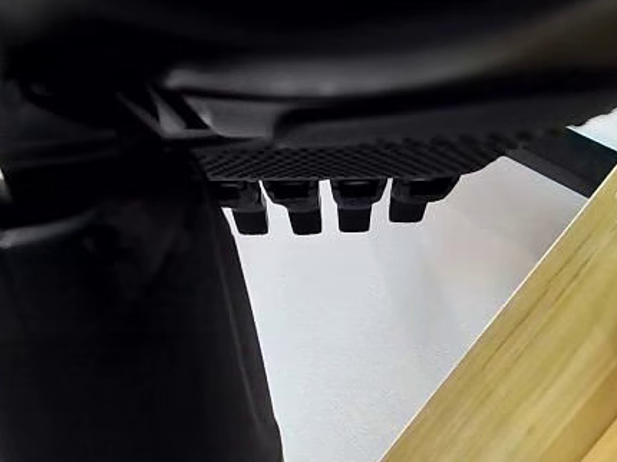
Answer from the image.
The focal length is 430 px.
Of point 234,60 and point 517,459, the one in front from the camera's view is point 234,60.
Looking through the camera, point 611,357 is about sixteen centimetres away.
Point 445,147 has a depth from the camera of seven centimetres.
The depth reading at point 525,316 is seventeen centimetres.
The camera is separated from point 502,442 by sixteen centimetres.
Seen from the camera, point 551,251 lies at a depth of eighteen centimetres.
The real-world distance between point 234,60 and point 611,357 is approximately eighteen centimetres.
